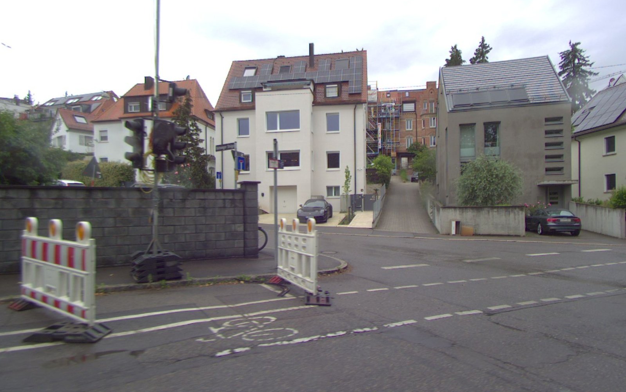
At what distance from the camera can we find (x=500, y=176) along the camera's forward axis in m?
23.4

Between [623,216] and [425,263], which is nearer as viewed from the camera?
[425,263]

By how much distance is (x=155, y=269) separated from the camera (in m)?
7.16

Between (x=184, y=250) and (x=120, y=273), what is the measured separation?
2.11 meters

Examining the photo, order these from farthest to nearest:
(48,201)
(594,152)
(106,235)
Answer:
(594,152), (106,235), (48,201)

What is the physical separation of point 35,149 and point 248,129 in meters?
19.7

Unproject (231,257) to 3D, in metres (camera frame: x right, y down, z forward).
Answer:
(-2.07, 1.49, 9.67)

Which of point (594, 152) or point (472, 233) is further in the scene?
point (594, 152)

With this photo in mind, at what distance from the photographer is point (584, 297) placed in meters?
6.60

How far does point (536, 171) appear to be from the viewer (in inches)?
1056

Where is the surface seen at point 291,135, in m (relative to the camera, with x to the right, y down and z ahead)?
(-1.73, -4.61, 30.83)

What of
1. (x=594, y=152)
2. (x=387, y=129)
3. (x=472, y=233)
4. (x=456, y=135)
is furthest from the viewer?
(x=387, y=129)

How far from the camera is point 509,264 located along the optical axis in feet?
33.4

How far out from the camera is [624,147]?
30976 millimetres

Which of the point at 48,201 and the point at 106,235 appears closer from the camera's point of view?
the point at 48,201

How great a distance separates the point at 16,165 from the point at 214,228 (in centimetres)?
918

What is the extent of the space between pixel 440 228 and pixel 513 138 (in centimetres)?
1108

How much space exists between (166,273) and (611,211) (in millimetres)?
21978

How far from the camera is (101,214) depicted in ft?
27.6

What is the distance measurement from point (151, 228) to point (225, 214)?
2.55m

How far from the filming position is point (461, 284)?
758 cm

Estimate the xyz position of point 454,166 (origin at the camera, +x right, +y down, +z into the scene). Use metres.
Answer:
(10.33, -2.03, 28.26)

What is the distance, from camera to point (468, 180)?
24.0 meters
